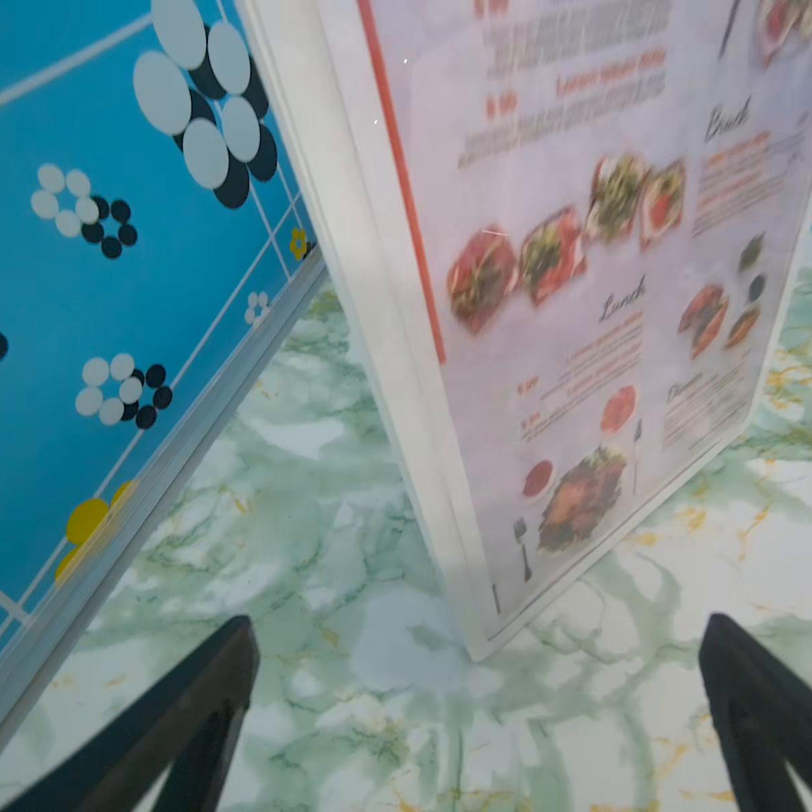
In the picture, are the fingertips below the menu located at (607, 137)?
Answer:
Yes.
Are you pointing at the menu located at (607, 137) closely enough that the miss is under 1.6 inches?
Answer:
No
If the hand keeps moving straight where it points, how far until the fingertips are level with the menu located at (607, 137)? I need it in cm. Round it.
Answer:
In the gripper's forward direction, the gap from the tips to the menu located at (607, 137) measures 9 centimeters.
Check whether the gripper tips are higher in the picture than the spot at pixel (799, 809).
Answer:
Yes.
